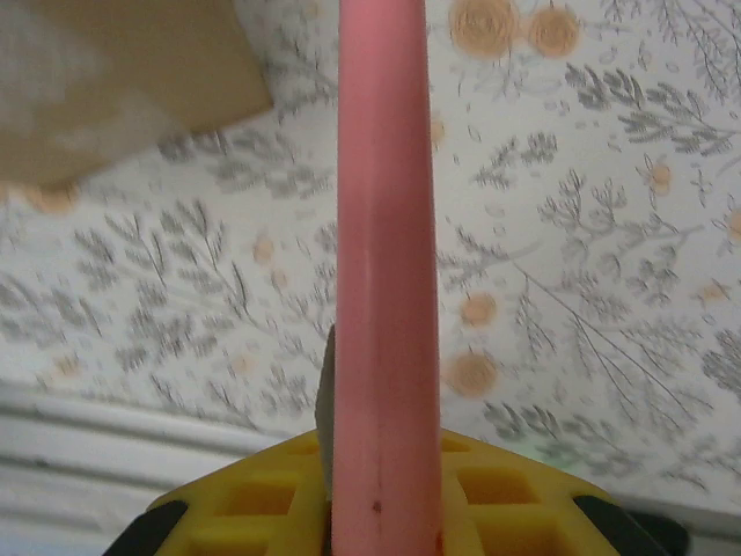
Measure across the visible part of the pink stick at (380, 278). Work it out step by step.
True span ~ 1.2 cm
Edge pixels: (338, 278), (434, 278)
Span in the image = 434 - 338 = 96 px
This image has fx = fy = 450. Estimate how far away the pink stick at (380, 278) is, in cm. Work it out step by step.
Distance = focal length * true span / span in the image = 450 * 1.2 / 96 = 5.6 cm
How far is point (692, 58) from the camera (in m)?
0.261
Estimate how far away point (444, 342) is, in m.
0.267
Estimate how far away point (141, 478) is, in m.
0.264
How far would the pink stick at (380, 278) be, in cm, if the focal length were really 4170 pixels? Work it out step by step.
Distance = focal length * true span / span in the image = 4170 * 1.2 / 96 = 52.1 cm
